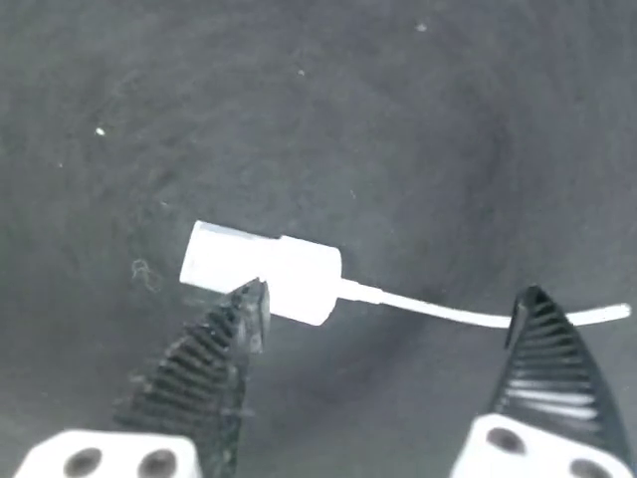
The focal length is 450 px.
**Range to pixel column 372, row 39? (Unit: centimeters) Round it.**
I'd say 11 cm.

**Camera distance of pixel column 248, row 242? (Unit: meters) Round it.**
Depth: 0.13 m.

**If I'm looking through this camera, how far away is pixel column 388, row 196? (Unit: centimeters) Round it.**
13 cm.

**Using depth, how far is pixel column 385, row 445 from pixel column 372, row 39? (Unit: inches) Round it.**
They're about 6 in apart.

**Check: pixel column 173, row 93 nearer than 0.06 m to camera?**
no

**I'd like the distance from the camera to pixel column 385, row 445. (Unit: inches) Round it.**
I'd estimate 7 in.

